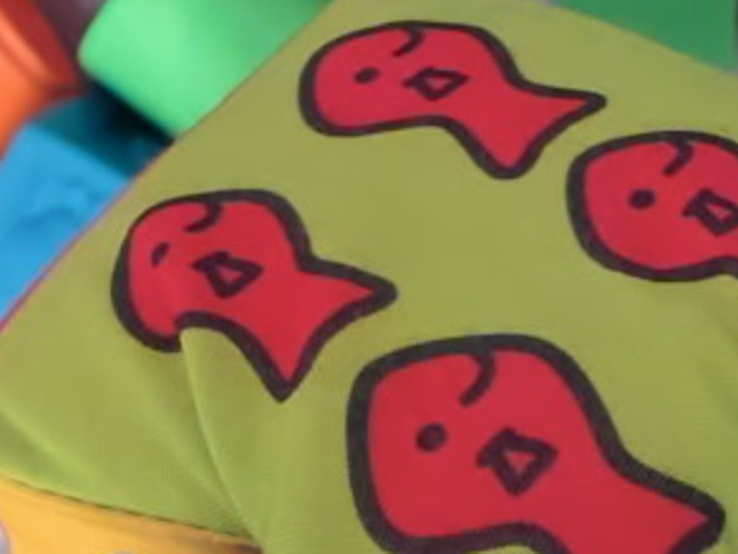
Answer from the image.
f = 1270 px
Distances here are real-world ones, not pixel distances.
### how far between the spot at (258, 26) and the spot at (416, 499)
about 150 mm

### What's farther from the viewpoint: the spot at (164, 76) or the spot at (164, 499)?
the spot at (164, 76)

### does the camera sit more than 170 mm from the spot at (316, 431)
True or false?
false

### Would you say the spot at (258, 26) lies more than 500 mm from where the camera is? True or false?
false

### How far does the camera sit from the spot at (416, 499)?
about 97 mm

